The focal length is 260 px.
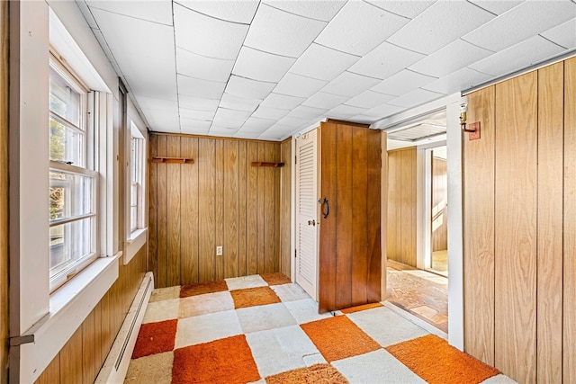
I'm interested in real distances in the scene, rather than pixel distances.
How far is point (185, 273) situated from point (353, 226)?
2.17 meters

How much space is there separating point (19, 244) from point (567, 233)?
235 cm

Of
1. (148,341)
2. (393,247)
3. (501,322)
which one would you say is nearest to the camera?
(501,322)

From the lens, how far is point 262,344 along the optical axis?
200 cm

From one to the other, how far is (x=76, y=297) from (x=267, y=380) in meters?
1.20

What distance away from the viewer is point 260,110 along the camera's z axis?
7.72 feet

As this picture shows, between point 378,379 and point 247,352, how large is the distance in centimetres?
90

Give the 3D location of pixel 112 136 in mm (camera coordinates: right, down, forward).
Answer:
(-1029, -326, 1519)

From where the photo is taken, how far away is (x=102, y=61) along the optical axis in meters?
1.34

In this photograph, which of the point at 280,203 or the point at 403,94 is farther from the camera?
the point at 280,203

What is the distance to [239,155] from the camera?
3.55 metres

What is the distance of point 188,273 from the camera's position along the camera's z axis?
130 inches

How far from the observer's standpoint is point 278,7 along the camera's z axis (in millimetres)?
1027

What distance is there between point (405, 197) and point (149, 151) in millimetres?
3792

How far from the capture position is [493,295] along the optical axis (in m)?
1.72

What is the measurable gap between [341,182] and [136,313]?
212cm

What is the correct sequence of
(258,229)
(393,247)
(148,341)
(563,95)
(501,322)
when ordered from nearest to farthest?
(563,95), (501,322), (148,341), (258,229), (393,247)

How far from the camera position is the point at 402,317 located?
2.40 meters

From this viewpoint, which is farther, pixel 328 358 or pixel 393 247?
pixel 393 247

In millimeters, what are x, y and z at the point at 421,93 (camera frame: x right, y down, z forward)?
(1000, -734, 1944)

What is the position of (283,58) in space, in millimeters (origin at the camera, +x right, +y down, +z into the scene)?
(-22, -732, 1419)

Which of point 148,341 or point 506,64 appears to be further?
point 148,341

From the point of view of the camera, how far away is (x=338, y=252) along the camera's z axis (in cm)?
257
